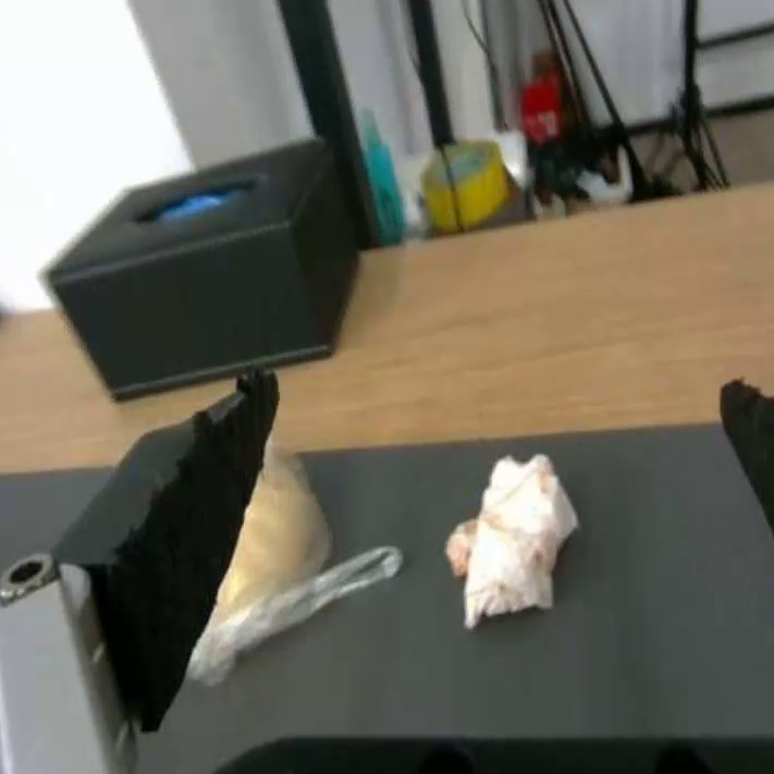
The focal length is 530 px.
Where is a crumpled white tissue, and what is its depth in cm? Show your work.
Pixel: (513, 539)
Opposite edges: (447, 552), (578, 520)
Apparent size = √((578 − 447)² + (552 − 520)²) = 135 px
Real size ≈ 6.5 cm
Distance = focal length × real size ÷ apparent size = 530 × 6.5 ÷ 135 = 25.5 cm
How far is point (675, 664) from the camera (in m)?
0.21
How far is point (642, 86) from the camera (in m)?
2.59
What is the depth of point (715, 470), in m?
0.27
